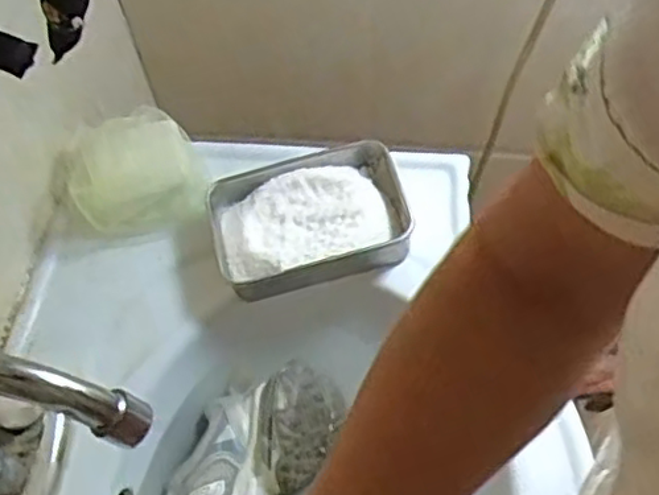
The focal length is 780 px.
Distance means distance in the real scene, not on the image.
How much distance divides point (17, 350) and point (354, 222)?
269 mm

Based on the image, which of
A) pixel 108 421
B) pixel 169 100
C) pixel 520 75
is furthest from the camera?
pixel 169 100

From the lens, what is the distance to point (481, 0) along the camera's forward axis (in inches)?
26.68

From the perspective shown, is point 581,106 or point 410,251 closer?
point 581,106

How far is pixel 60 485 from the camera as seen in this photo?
0.527 metres

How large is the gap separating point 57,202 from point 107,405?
33.1 cm

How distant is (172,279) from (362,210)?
0.510 feet

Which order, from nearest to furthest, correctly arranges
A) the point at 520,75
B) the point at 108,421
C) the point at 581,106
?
the point at 581,106, the point at 108,421, the point at 520,75

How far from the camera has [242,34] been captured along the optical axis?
0.788 meters

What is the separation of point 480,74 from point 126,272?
15.71 inches

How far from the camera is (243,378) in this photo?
24.33 inches

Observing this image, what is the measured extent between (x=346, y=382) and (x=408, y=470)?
0.877 feet

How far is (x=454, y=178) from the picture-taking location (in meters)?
0.624

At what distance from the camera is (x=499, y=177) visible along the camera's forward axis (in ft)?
2.876

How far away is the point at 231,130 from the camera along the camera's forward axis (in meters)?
0.899

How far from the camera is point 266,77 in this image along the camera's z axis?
843mm

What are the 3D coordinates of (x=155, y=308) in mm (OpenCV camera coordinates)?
(-132, 46, 597)

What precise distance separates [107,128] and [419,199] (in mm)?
258

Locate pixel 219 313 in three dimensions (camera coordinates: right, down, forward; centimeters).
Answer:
(-8.1, 4.9, 58.4)

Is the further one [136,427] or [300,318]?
[300,318]

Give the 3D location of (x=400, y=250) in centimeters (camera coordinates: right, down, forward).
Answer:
(5.4, 0.2, 59.1)

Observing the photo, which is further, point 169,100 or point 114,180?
point 169,100

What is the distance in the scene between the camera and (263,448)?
1.800ft
